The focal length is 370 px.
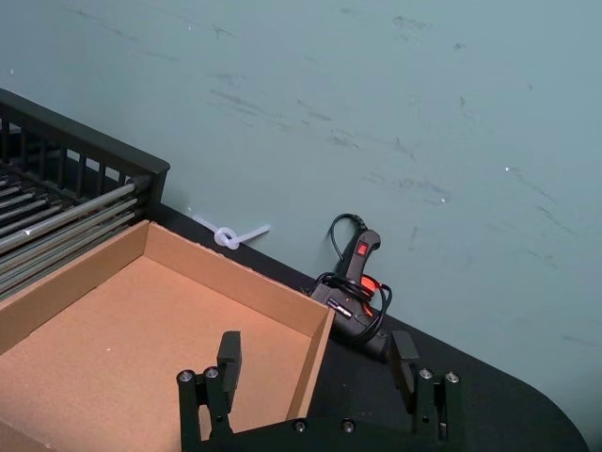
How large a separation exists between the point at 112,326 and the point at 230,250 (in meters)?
0.17

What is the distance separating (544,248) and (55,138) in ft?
1.59

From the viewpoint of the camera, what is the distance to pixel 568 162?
1.044ft

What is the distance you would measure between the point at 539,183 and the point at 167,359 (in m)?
0.35

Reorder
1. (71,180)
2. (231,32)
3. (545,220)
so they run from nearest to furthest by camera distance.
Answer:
(545,220) → (231,32) → (71,180)

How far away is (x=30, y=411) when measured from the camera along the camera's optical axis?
0.715 ft

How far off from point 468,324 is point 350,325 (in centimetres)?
14.7

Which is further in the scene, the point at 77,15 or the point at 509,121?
the point at 77,15

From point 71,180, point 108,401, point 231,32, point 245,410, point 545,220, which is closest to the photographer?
point 108,401

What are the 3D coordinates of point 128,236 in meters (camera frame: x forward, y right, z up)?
(0.332, -0.157, -0.005)

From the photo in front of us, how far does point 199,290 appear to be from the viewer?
360 mm

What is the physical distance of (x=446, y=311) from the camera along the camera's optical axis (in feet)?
1.33

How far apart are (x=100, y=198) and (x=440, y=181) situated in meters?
0.30

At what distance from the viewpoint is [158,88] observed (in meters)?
0.42

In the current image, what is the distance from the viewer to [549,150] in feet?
1.05

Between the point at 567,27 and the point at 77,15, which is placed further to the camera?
the point at 77,15

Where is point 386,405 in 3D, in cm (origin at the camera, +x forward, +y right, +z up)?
(31.7, 7.1, -14.9)

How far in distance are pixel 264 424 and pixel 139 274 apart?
18.1 centimetres

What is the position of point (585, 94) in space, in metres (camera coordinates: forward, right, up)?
(0.298, 0.229, 0.111)

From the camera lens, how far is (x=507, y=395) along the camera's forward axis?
384mm

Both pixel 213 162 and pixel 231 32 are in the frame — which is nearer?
pixel 231 32

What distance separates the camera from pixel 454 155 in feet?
1.14

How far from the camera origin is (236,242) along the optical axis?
43.9cm
